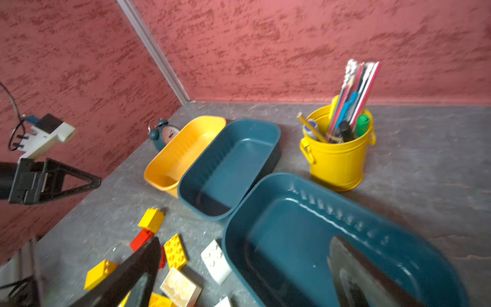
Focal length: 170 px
The estimated depth of the yellow brick at (173, 246) from the camera is 14 inches.
